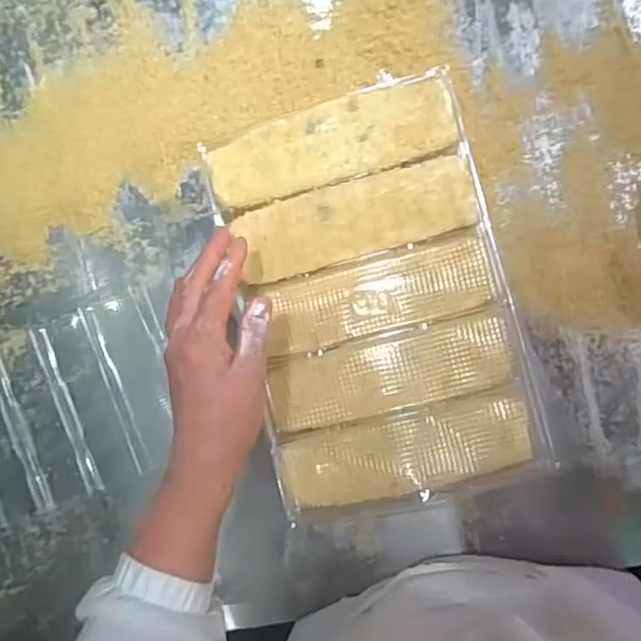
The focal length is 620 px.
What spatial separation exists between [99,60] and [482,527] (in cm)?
62.0

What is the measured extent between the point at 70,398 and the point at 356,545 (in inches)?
13.31

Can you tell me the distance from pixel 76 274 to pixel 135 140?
0.512 feet

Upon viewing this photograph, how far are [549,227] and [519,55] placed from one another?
169 millimetres

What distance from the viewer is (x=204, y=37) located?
0.639 metres

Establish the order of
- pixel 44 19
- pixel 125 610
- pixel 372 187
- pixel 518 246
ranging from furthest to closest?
pixel 44 19, pixel 518 246, pixel 372 187, pixel 125 610

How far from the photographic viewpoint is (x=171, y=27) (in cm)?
64.4

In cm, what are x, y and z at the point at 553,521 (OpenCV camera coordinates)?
(22.2, 19.2, 58.9)

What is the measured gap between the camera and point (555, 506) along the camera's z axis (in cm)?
58.9

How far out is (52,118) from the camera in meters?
0.662

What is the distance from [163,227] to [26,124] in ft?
0.641

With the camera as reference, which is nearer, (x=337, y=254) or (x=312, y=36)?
(x=337, y=254)

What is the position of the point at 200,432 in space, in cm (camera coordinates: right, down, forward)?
(-7.6, 7.1, 39.0)

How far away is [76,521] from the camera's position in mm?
659

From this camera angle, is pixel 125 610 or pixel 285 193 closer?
pixel 125 610

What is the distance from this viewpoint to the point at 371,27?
61.5 cm

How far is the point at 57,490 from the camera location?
668 millimetres

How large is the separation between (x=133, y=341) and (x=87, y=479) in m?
0.153

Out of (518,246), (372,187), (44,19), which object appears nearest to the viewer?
(372,187)

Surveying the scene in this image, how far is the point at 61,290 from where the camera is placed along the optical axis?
66.8cm

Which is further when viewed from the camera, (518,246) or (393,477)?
(518,246)

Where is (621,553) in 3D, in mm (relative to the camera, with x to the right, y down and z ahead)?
(280, 217, 576)

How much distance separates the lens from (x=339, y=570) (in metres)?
0.615
